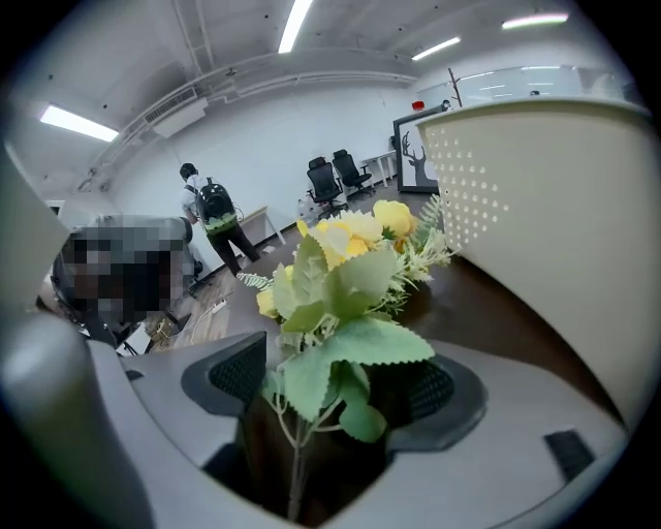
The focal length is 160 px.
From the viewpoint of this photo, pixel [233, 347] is 6.1 cm away.
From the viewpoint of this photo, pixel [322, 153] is 309.2 cm away.
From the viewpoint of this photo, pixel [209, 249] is 299.8 cm away.
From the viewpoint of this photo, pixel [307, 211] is 331.6 cm away.
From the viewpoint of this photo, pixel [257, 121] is 237.8 cm away.
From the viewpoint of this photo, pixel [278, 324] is 18.0 cm away.
